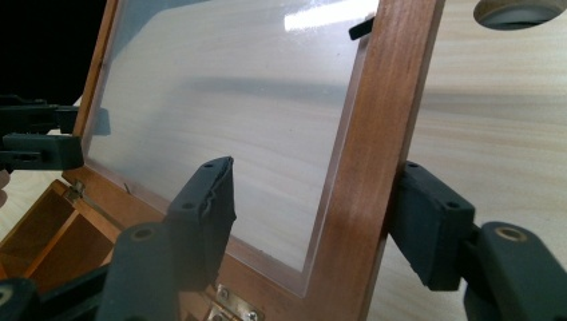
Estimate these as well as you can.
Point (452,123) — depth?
approx. 16.8 cm
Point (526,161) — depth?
approx. 14.1 cm
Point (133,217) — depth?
approx. 17.0 cm
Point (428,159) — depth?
approx. 16.3 cm
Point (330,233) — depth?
approx. 8.3 cm
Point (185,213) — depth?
approx. 6.7 cm
